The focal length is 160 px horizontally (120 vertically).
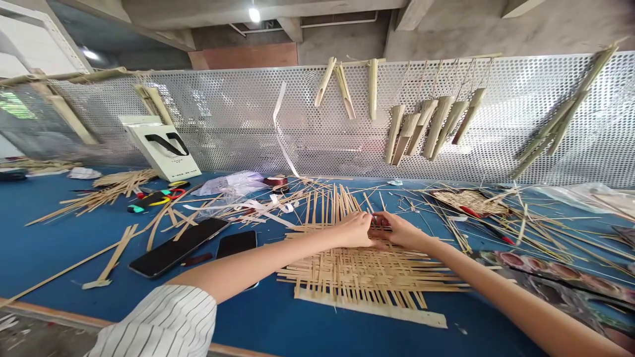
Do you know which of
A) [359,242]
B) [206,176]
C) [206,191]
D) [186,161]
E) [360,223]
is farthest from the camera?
[206,176]

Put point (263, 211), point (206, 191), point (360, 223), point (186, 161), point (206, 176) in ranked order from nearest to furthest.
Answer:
point (360, 223) < point (263, 211) < point (206, 191) < point (186, 161) < point (206, 176)

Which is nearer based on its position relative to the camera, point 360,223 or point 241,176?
point 360,223

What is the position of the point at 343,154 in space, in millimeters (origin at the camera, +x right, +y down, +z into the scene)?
(104, -144, 700)

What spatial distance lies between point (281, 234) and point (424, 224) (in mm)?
362

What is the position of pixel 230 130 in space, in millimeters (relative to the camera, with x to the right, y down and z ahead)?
(-402, -282, 701)

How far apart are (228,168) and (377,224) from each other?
2.440 ft

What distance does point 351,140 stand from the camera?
0.68 metres

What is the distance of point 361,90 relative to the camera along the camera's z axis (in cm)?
50.2

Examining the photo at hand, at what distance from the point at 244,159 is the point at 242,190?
277 millimetres

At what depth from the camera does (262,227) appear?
394mm

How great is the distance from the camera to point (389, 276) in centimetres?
26.7

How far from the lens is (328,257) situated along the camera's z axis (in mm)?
306

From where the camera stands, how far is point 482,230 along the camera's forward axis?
15.09 inches

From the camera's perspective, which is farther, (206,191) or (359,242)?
(206,191)

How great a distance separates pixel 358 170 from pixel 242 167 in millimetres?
558

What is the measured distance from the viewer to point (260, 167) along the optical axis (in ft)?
2.42

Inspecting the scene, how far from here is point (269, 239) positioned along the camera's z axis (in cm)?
35.1

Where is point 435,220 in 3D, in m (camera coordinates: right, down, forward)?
(0.310, 0.152, 0.417)

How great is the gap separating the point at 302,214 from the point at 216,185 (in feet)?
1.22

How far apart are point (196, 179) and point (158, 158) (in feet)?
0.57

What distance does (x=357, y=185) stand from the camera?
24.58 inches
